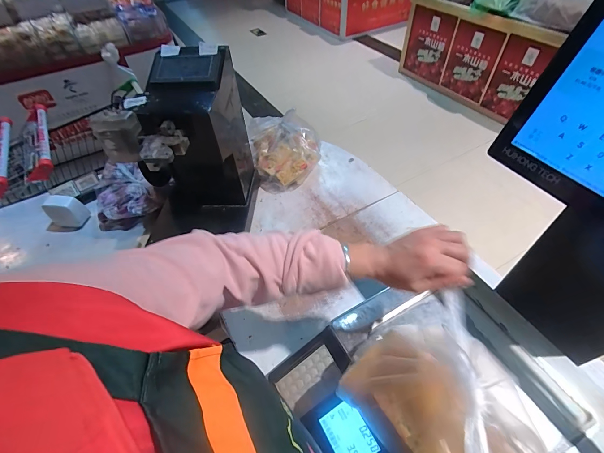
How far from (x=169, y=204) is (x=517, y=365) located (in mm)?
879

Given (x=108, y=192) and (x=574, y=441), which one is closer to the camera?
(x=574, y=441)

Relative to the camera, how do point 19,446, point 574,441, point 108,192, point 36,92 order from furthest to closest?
point 36,92, point 108,192, point 574,441, point 19,446

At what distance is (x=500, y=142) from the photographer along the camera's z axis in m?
0.41

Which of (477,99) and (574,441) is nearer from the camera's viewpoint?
(574,441)

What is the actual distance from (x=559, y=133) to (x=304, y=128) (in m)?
0.69

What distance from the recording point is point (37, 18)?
74.32 inches

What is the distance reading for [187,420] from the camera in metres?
0.22

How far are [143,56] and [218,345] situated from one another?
2.31 m

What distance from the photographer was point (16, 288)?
0.20 m

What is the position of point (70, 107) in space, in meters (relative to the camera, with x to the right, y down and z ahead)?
(-1.556, -0.798, 2.037)

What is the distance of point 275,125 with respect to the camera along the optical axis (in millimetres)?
950

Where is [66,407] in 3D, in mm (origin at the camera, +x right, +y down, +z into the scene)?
(-129, 99, 166)

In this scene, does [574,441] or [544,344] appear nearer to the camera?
[574,441]

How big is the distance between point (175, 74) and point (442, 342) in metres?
0.68

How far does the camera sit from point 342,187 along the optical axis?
38.04 inches

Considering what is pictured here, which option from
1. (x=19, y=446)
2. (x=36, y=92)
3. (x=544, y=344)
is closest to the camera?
(x=19, y=446)

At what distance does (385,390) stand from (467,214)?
2135mm

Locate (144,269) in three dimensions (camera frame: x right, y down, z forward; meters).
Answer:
(-0.158, 0.043, 0.304)

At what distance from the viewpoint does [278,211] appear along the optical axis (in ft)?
2.96

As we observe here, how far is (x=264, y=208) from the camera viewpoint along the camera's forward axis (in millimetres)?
925

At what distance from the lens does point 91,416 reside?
168 millimetres

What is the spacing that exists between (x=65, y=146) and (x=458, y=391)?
7.935ft
